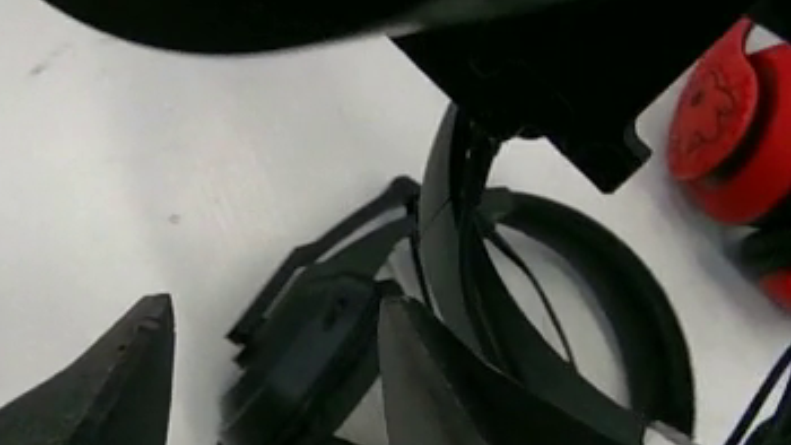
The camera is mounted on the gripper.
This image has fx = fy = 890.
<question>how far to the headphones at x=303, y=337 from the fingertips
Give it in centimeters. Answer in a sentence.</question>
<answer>Right now, the headphones at x=303, y=337 is 18.3cm from the gripper tips.</answer>
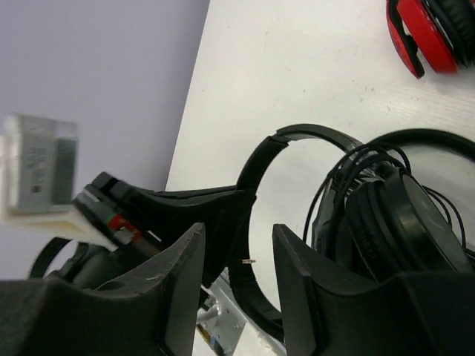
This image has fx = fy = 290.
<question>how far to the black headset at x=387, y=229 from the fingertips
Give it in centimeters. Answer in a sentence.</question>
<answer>Right now, the black headset at x=387, y=229 is 7.0cm from the gripper tips.</answer>
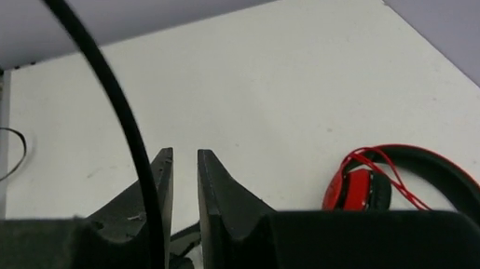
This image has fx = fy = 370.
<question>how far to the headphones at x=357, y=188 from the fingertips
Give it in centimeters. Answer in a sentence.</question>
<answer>Right now, the headphones at x=357, y=188 is 29.1cm from the gripper tips.</answer>
